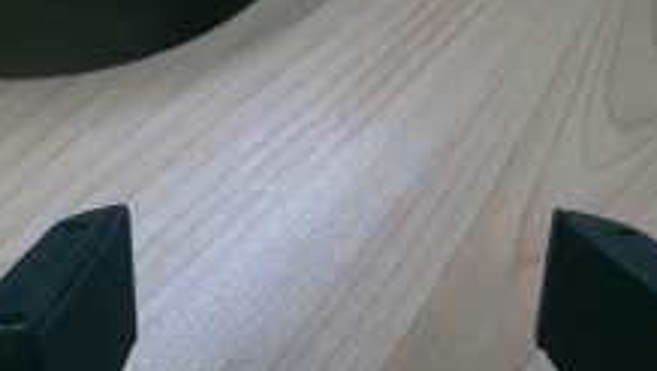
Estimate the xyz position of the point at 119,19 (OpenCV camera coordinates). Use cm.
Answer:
(-4.9, -3.9, 15.2)

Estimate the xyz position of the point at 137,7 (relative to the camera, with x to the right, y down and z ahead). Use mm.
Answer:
(-45, -42, 152)

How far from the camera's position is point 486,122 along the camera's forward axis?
156 millimetres

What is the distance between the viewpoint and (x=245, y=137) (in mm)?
151

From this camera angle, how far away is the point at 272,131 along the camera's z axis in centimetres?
15.2

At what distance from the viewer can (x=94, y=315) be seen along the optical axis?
7.7 centimetres

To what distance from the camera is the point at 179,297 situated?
12.8 cm

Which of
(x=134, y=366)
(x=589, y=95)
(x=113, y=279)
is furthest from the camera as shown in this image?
(x=589, y=95)

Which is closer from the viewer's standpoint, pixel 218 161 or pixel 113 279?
pixel 113 279

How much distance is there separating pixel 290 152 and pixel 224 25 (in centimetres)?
4.5

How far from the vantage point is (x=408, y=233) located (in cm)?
13.8

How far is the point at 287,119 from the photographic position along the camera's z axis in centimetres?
15.5

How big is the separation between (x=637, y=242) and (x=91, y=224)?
70 mm

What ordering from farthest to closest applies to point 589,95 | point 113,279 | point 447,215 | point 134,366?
point 589,95
point 447,215
point 134,366
point 113,279

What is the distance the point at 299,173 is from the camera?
14.6 centimetres

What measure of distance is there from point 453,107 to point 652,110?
46mm

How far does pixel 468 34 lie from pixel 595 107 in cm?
3.6

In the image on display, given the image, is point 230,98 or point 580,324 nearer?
point 580,324

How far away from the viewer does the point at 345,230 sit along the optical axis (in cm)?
13.8

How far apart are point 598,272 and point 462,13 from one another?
0.352 feet

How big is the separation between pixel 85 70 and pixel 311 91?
0.186 feet

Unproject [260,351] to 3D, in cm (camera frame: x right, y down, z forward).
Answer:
(-1.3, 3.1, 12.2)

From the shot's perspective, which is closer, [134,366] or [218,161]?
[134,366]
